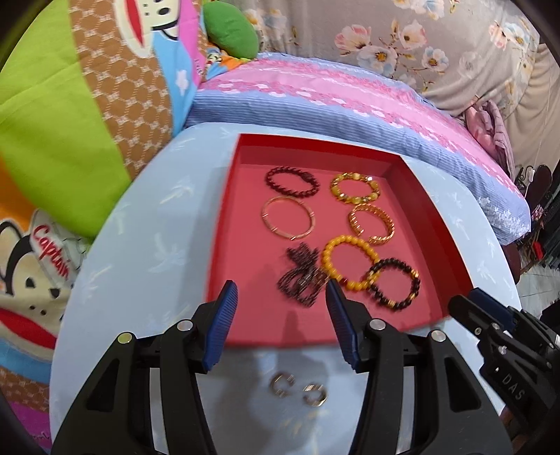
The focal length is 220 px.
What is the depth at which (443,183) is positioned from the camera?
348 millimetres

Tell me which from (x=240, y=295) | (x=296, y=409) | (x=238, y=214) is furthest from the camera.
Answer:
(x=238, y=214)

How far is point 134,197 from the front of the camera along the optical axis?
231mm

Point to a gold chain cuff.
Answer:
(372, 224)

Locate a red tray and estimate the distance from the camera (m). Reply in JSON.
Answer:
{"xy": [245, 158], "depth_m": 0.281}

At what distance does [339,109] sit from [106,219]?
0.48 m

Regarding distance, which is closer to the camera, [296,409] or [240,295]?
[296,409]

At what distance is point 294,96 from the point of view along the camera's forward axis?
0.42 metres

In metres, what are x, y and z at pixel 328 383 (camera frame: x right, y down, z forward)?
(0.039, 0.125, 0.136)

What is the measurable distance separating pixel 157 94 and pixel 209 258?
279mm

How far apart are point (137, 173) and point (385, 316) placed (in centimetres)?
36.6

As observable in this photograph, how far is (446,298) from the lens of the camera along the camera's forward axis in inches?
6.90

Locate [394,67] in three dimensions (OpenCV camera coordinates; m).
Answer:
(0.620, -0.868, 0.798)

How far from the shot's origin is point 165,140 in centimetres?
31.4

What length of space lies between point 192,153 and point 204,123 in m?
0.13

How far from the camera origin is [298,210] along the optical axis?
24.6cm

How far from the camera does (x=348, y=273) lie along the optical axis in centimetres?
20.0

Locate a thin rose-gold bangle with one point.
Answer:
(288,217)

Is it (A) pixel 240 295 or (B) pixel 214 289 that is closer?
(B) pixel 214 289

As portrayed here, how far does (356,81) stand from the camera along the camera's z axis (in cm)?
72.0
